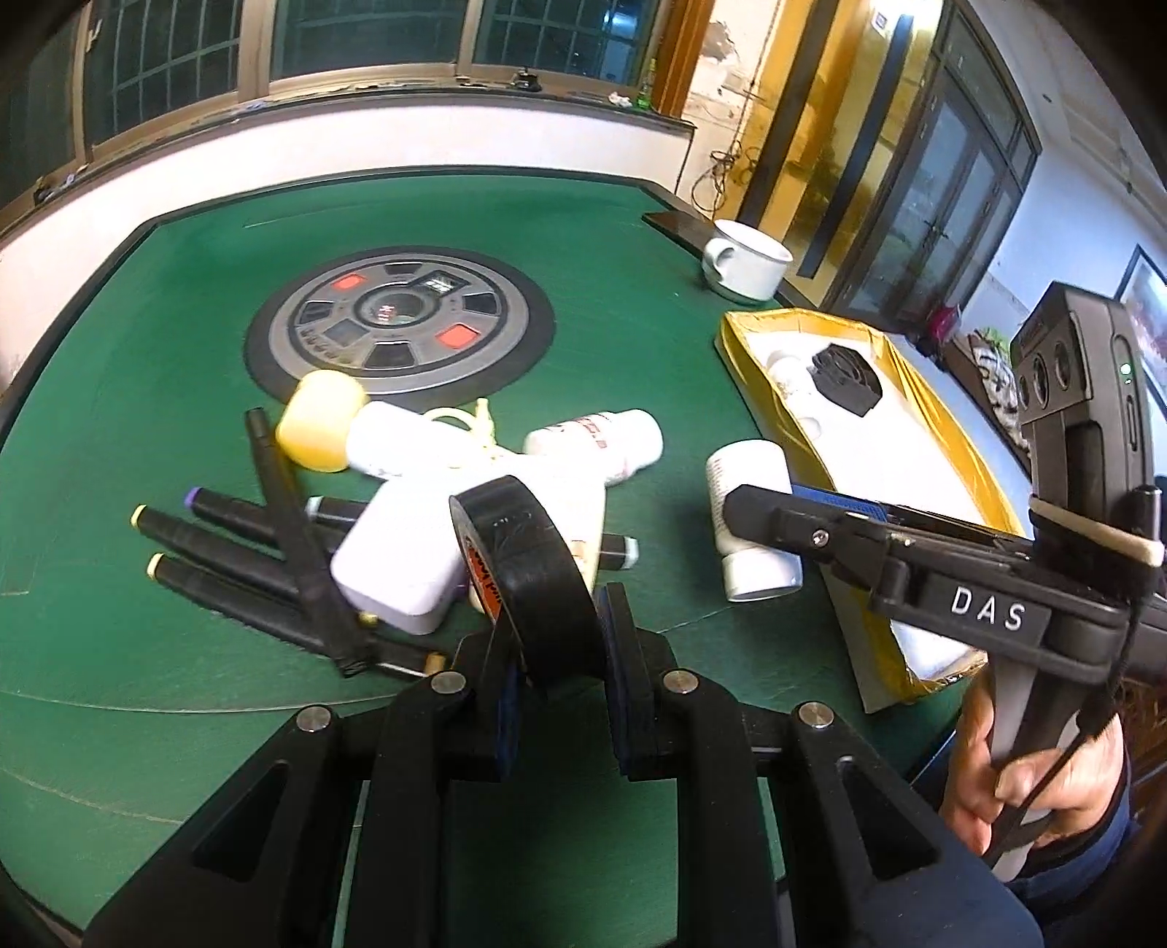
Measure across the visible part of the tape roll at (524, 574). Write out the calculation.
Real span ≈ 4.7 cm
Opposite edges: (483, 484), (570, 675)
Span in pixels = √((570 - 483)² + (675 - 484)²) = 210 px
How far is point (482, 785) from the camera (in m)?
0.132
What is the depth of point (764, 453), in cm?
15.8
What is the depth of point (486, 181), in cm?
52.9
